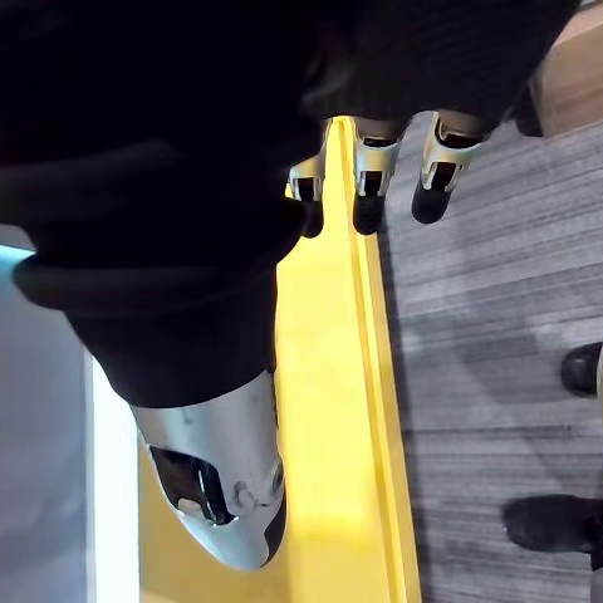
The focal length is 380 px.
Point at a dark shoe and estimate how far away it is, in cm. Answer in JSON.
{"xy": [581, 363], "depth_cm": 50.5}
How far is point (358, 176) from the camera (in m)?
0.165
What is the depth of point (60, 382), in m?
0.861
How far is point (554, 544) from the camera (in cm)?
50.1
